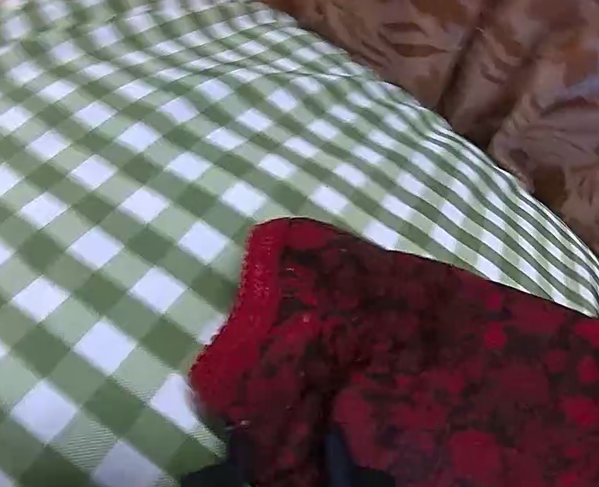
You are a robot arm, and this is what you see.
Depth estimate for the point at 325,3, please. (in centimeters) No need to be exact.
Approx. 34 cm
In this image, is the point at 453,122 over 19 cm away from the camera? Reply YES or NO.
YES
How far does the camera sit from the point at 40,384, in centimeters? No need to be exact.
Approx. 9 cm
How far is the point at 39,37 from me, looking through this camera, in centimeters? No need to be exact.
Approx. 19 cm
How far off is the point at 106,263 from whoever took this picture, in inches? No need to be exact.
Approx. 5 in
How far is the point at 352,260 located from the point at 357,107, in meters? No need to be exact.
Approx. 0.15 m
